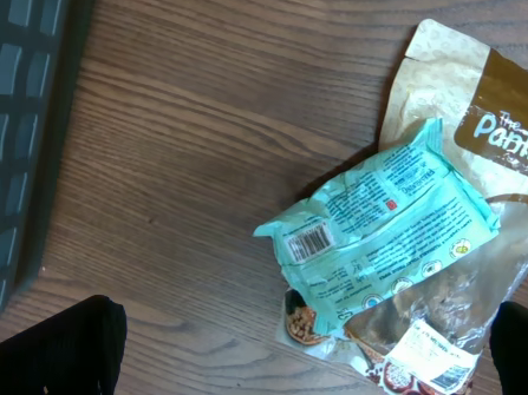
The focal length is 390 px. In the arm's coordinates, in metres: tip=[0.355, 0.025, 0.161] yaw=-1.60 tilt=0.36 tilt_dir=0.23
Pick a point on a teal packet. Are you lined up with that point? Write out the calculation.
Teal packet: pixel (398, 217)
Going straight down, the gripper lands at: (323, 216)
Error right in the picture ≈ 0.042 m
Error up in the picture ≈ 0.002 m
Picture right, in the arm's axes = (cos(yaw), sin(yaw)) = (cos(-1.60), sin(-1.60)) = (-0.029, -1.000)
Picture up, in the arm's axes = (-sin(yaw), cos(yaw)) = (1.000, -0.029)
Move = error right · picture right + error up · picture up = 0.042 · (-0.029, -1.000) + 0.002 · (1.000, -0.029) = (0.001, -0.042) m
Goal = tip + move = (0.355, 0.025) + (0.001, -0.042) = (0.356, -0.017) m
Distance to move = √(0.001² + (-0.042)²) = 0.042 m
Lined up (within 0.02 m)? 0.042 ≥ 0.02, so no
